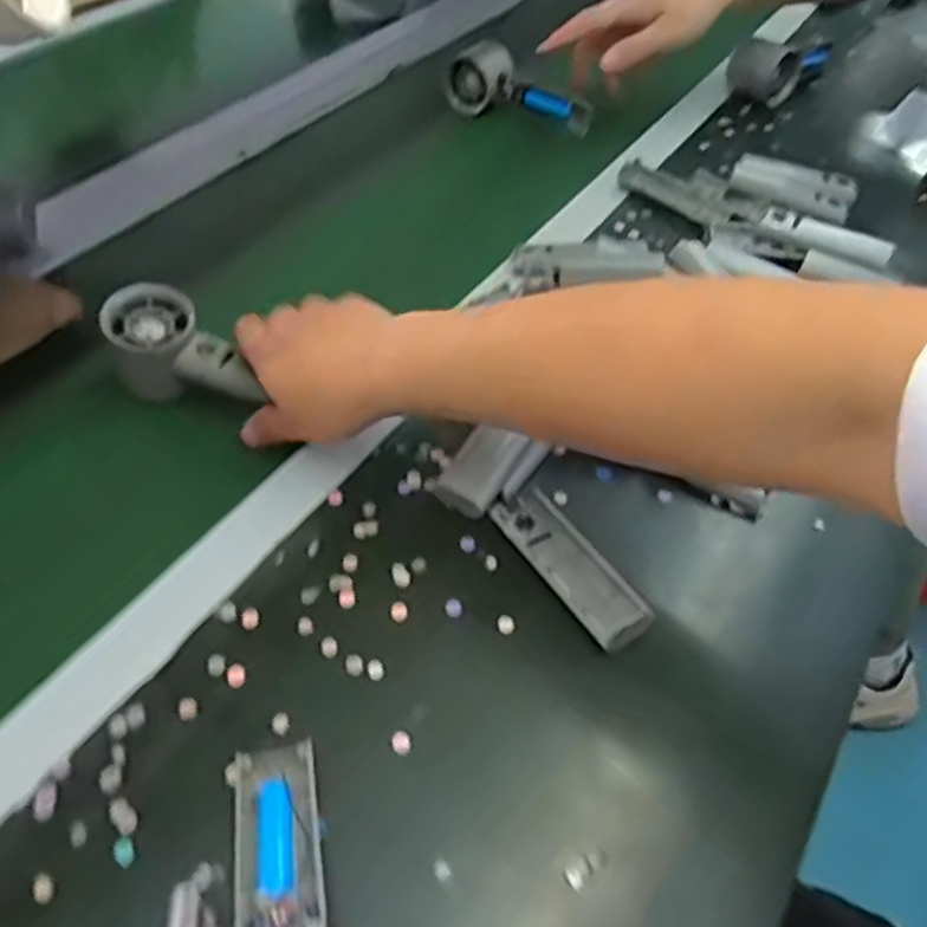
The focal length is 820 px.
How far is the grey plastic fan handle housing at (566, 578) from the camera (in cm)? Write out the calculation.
Edge pixels: (514, 497), (636, 638)
Physical span ≈ 10.1 cm
Apparent span = √((636 - 514)² + (638 - 497)²) = 186 px
Depth = focal length · physical span / apparent span = 820 · 10.1 / 186 = 44.5 cm
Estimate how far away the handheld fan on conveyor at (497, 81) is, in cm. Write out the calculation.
Edge pixels: (444, 84), (591, 108)
Physical span ≈ 15.4 cm
Apparent span = √((591 - 444)² + (108 - 84)²) = 149 px
Depth = focal length · physical span / apparent span = 820 · 15.4 / 149 = 84.8 cm
